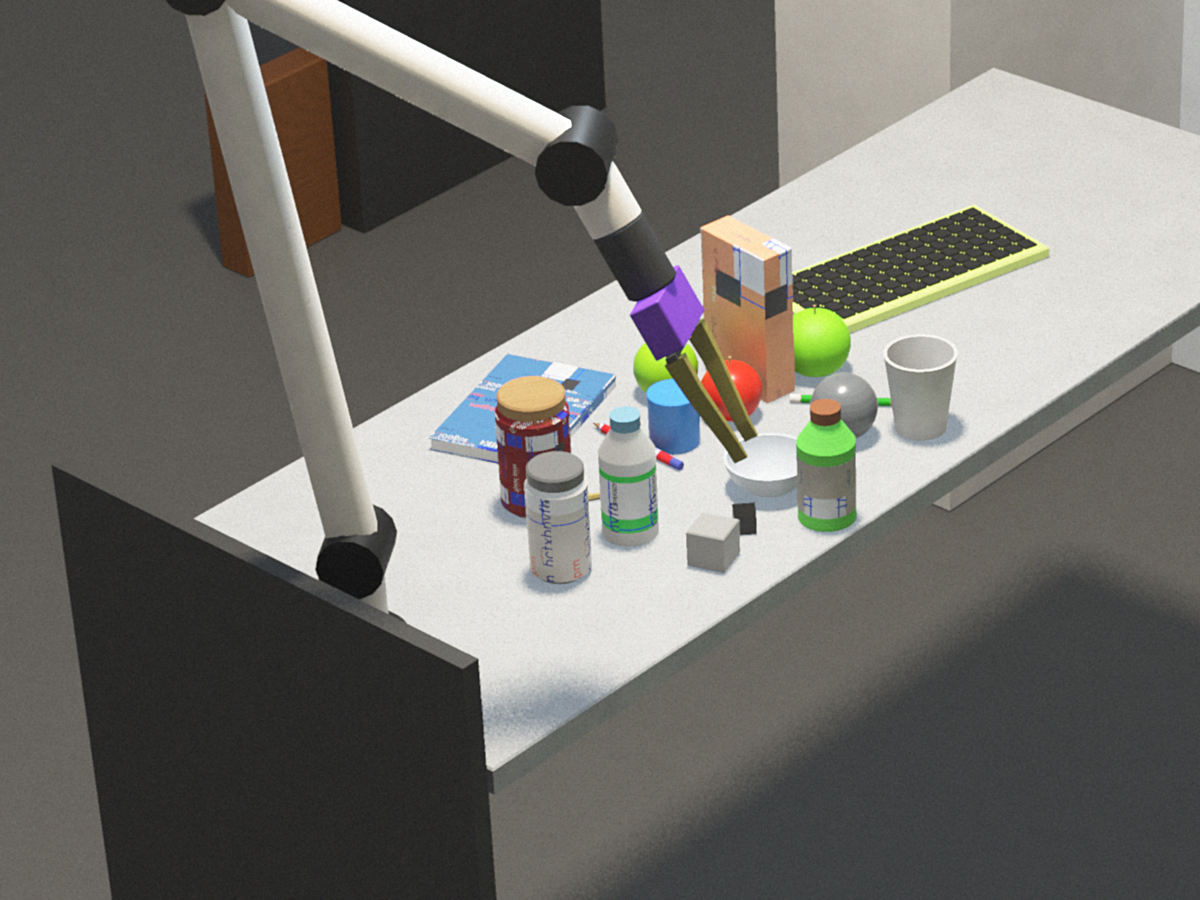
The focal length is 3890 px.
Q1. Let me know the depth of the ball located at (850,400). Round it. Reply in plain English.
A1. From the viewpoint of this photo, the ball located at (850,400) is 3.9 m away.

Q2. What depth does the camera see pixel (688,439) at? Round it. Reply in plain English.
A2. The distance from the camera to pixel (688,439) is 3.9 m.

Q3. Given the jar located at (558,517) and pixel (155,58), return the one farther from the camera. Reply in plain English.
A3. Between the jar located at (558,517) and pixel (155,58), the more distant from the lens is pixel (155,58).

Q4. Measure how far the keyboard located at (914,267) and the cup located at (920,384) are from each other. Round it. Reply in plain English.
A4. The keyboard located at (914,267) and the cup located at (920,384) sit about 0.3 m from each other.

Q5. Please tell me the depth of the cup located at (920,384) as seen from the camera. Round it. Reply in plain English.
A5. Looking through the camera, the cup located at (920,384) is about 3.9 m away.

